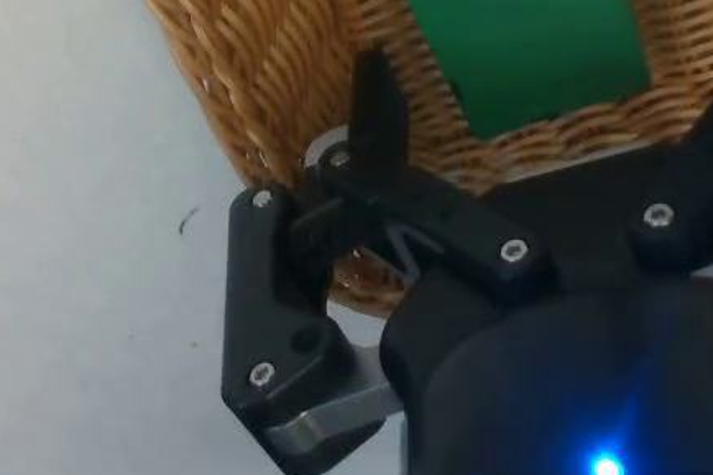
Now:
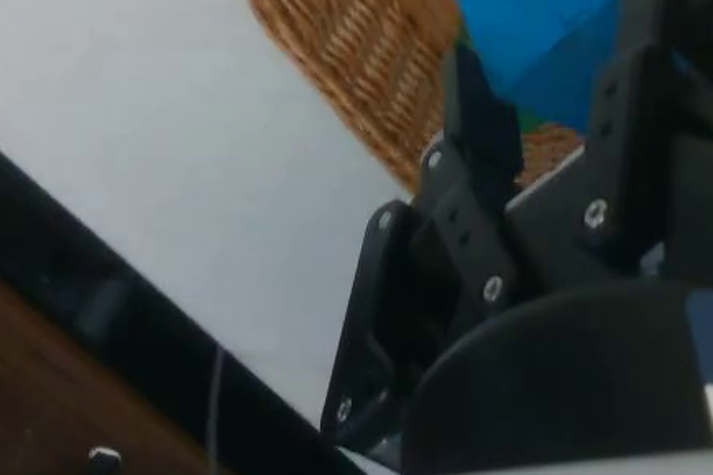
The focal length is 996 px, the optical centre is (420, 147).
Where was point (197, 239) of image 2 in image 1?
out of view
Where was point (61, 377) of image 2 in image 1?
out of view
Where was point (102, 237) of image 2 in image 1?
out of view
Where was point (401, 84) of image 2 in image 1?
[280, 36]
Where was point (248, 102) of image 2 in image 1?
out of view
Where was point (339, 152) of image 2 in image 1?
[105, 143]
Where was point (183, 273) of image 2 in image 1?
out of view
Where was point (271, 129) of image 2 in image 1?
out of view
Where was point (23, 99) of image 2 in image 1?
out of view
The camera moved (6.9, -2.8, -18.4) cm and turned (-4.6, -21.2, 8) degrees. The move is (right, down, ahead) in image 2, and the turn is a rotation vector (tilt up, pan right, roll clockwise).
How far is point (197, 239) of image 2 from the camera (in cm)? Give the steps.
Same point in image 1: out of view, so can't triangulate
Estimated depth ≈ 64.7 cm
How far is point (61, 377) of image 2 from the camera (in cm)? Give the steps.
Same point in image 1: out of view, so can't triangulate
Estimated depth ≈ 88.3 cm
